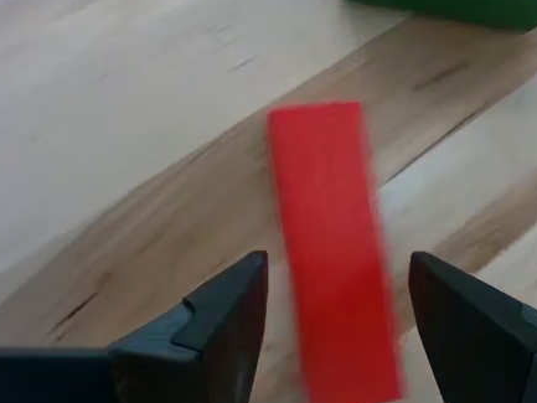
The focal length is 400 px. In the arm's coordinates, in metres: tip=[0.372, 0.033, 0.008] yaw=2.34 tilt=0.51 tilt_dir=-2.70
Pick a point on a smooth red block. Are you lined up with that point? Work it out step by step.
Smooth red block: at (331, 254)
Going straight down, the gripper lands at: (340, 271)
Gap right in the image ~ -0.002 m
Gap up in the image ~ 0.005 m
Image right, in the arm's axes = (cos(yaw), sin(yaw)) = (cos(2.34), sin(2.34)) = (-0.696, 0.718)
Image up, in the arm's axes = (-sin(yaw), cos(yaw)) = (-0.718, -0.696)
Move = gap right * image right + gap up * image up = -0.002 * (-0.696, 0.718) + 0.005 * (-0.718, -0.696) = (-0.002, -0.005) m
Goal = tip + move = (0.372, 0.033) + (-0.002, -0.005) = (0.370, 0.028) m
Distance to move = sqrt((-0.002)**2 + (-0.005)**2) = 0.005 m
Lined up (within 0.02 m)? 0.005 < 0.02, so yes
